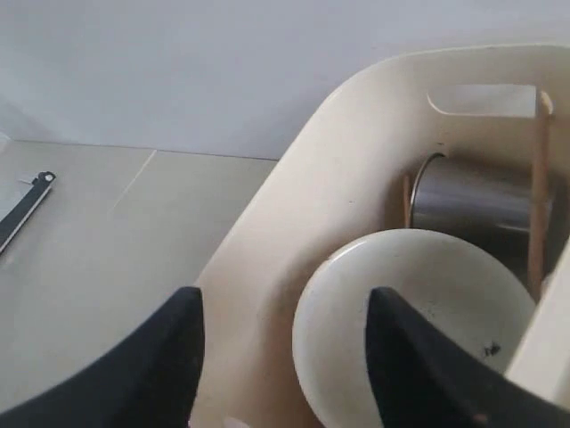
Which way should the camera turn, right or left, for the wooden chopstick at x=536, y=178 to still be visible after whatever is at the centre of the current view has left the frame?
Answer: Right.
To tow the wooden chopstick at x=536, y=178 further from the centre of the photo, which side of it should the rope be tied to, right or left?
Answer: Right.
